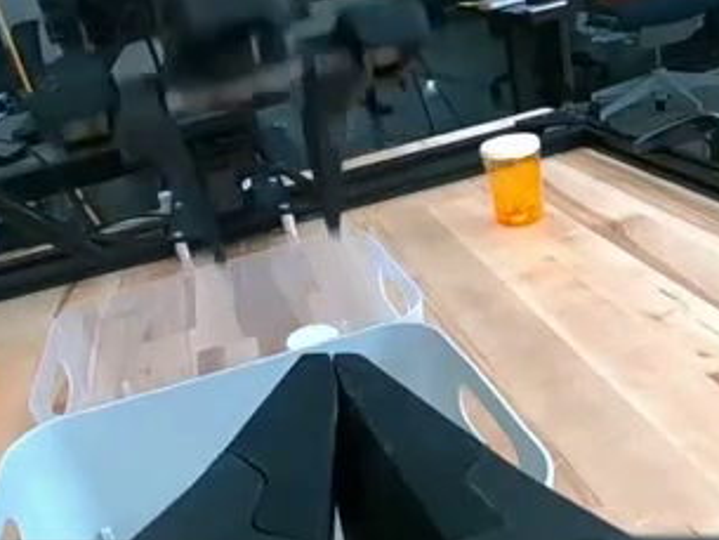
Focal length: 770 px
### Calculate the distance from the point at x=467, y=489 to the point at x=651, y=163.
[1] 42.2 cm [2] 67.2 cm
2

### Depth reading at the point at x=467, y=489?
[1] 12.9 cm [2] 6.8 cm [3] 24.3 cm [4] 45.9 cm
2

### What's the depth of the point at x=651, y=163 in this frame?
[1] 68.6 cm [2] 134.3 cm [3] 35.0 cm [4] 262.9 cm
1

### Depth to the point at x=83, y=185, please.
[1] 103.6 cm [2] 164.7 cm [3] 261.9 cm
1

### How distant is the point at x=22, y=338 from the point at x=83, y=185?
[1] 46.5 cm [2] 71.7 cm
1

### Camera distance of the point at x=632, y=281?
[1] 28.5 cm [2] 93.7 cm [3] 51.7 cm [4] 169.9 cm
3

### Which one's further back, the point at x=352, y=83 or the point at x=119, y=354?
[1] the point at x=119, y=354 [2] the point at x=352, y=83
1

